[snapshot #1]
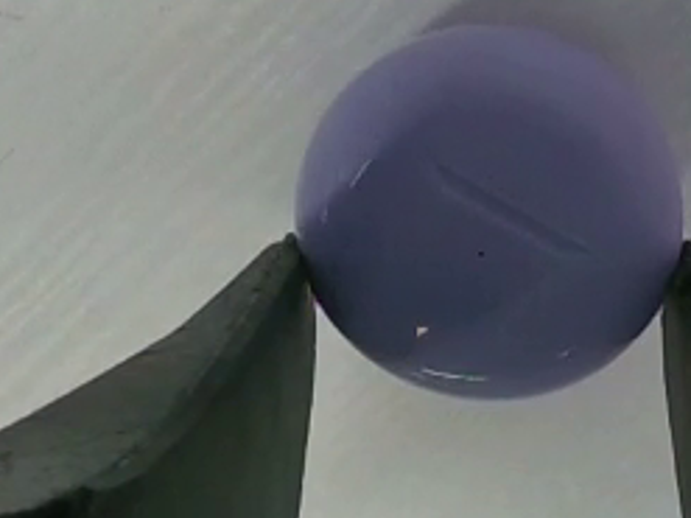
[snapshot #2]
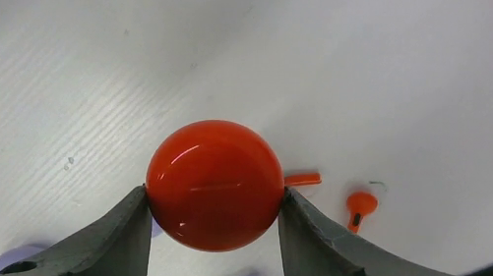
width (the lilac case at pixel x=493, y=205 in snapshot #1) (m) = 0.05
